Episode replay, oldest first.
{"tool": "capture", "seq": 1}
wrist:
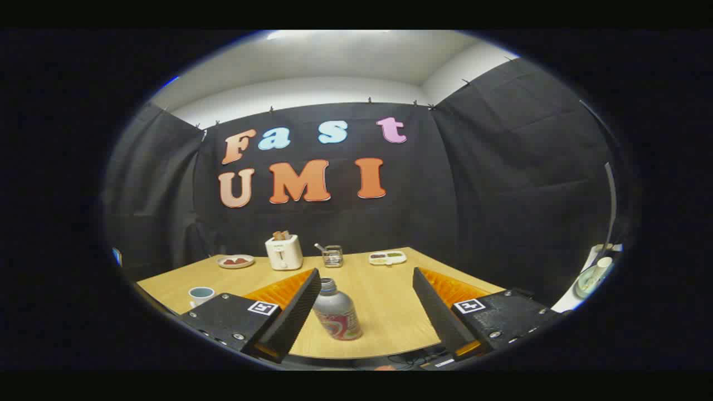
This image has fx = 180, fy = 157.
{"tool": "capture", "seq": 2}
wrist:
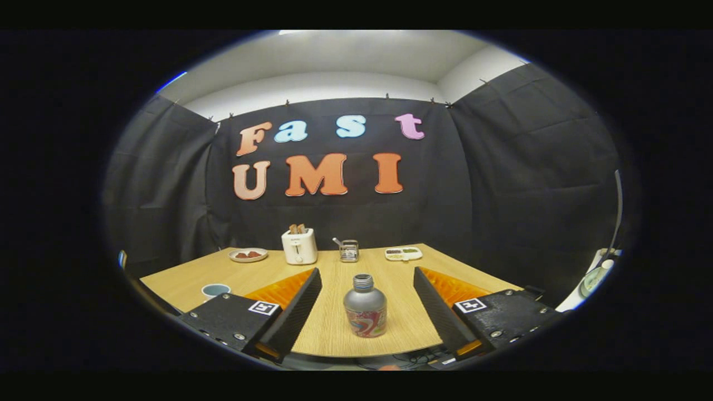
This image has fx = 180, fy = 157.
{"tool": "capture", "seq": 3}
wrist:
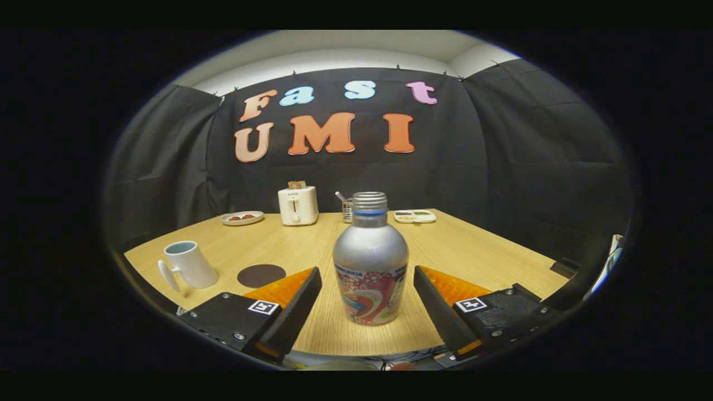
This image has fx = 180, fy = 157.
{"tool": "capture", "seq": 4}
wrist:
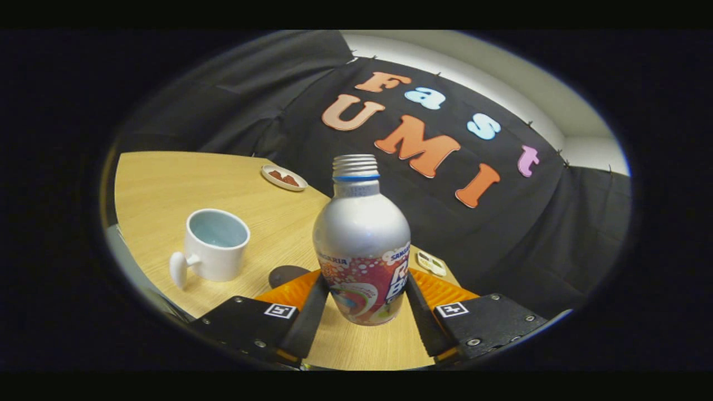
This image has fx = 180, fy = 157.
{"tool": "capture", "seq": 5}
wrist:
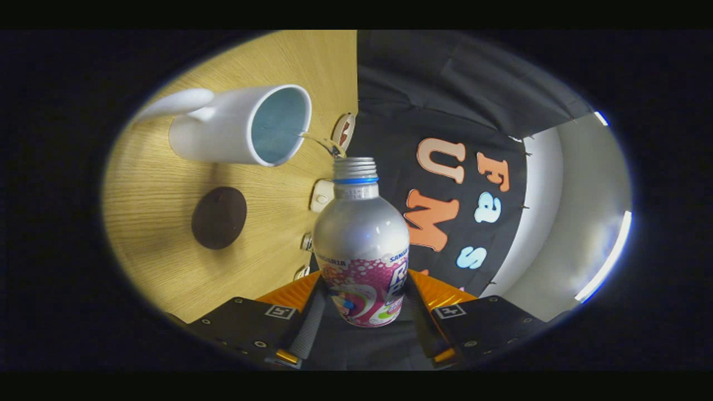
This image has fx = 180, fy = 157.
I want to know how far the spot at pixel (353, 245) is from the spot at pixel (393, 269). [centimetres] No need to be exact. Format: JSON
{"estimate_cm": 3}

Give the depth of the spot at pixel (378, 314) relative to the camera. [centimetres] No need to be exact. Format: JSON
{"estimate_cm": 12}

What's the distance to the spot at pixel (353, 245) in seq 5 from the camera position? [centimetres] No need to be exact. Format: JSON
{"estimate_cm": 10}

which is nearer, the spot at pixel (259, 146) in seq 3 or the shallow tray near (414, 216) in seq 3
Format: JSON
{"estimate": "shallow tray near (414, 216) in seq 3"}

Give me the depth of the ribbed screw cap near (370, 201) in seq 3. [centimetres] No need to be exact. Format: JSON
{"estimate_cm": 15}

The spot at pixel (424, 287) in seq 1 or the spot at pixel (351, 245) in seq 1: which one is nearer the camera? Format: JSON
{"estimate": "spot at pixel (424, 287) in seq 1"}

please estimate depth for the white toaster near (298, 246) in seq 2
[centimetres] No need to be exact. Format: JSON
{"estimate_cm": 72}

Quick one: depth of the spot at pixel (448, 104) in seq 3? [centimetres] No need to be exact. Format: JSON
{"estimate_cm": 88}

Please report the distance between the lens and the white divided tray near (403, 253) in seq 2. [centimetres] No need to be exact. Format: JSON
{"estimate_cm": 80}

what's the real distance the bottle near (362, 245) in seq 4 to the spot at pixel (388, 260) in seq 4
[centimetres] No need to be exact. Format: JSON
{"estimate_cm": 2}

